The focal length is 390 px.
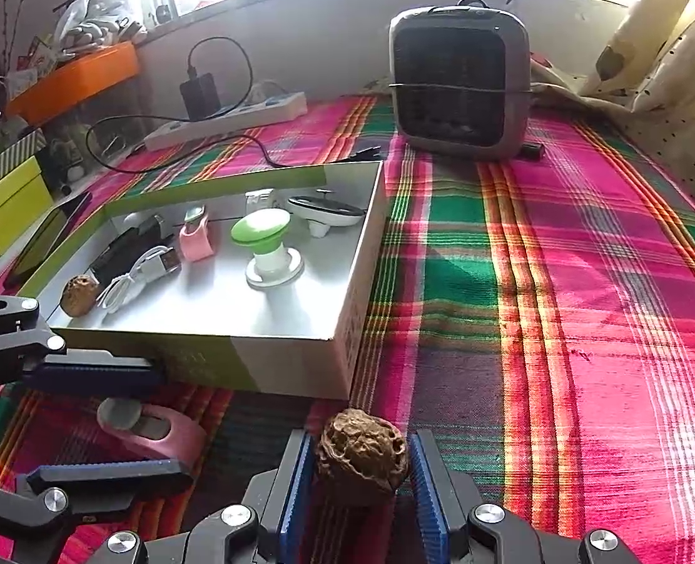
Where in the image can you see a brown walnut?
(362, 466)

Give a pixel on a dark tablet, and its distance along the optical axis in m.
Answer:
(51, 232), 0.345 m

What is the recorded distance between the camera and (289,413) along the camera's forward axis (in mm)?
143

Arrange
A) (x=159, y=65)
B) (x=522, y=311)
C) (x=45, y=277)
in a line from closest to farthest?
(x=522, y=311) → (x=45, y=277) → (x=159, y=65)

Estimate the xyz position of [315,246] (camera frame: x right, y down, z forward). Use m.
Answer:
(-0.018, -0.021, 0.224)

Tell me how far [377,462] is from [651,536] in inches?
4.06

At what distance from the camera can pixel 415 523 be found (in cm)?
10.3

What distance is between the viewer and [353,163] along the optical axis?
0.747 feet

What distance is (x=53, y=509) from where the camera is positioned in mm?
68

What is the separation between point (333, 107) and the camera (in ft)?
1.657

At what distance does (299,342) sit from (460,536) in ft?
0.256

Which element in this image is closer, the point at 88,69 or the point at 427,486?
the point at 427,486

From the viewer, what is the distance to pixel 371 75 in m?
0.554

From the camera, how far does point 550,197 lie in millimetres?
246

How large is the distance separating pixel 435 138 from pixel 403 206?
93 mm

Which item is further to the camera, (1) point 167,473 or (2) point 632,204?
(2) point 632,204

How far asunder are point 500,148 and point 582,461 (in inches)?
9.51

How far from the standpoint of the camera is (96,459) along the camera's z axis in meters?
0.134

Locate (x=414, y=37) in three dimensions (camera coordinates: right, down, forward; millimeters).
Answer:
(50, -198, 260)
